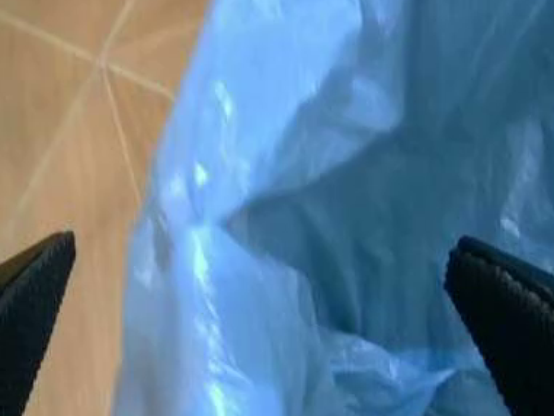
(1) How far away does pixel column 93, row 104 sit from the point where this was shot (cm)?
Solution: 38.9 cm.
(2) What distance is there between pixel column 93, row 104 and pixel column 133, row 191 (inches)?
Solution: 2.9 in.
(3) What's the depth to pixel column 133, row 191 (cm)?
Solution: 36.5 cm.
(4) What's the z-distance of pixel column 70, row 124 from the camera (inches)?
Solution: 15.0 in.
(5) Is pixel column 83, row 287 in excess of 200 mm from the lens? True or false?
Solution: True.
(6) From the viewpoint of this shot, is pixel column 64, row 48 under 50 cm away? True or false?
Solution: True.
